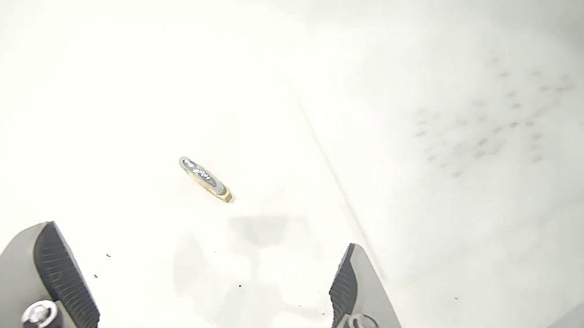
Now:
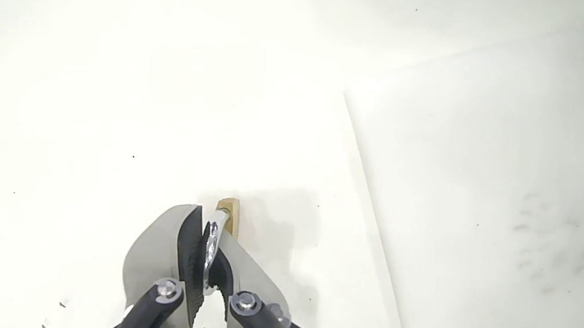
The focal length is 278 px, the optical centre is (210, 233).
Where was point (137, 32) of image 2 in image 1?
[136, 58]
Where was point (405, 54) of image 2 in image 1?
[313, 38]
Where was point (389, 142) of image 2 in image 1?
[314, 96]
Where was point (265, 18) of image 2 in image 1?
[218, 34]
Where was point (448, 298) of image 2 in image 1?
[383, 193]
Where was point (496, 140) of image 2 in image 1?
[388, 79]
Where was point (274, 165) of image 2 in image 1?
[241, 126]
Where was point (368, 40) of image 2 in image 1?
[286, 35]
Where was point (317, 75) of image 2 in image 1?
[258, 63]
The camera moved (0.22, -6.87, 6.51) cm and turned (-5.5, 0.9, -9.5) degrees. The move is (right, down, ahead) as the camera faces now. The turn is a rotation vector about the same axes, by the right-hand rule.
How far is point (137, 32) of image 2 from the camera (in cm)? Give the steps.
In image 1: (136, 58)
Lens distortion: too large to triangulate
Depth ≈ 16.3 cm
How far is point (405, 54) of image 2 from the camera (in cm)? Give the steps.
In image 1: (313, 38)
Lens distortion: too large to triangulate
Depth ≈ 14.5 cm
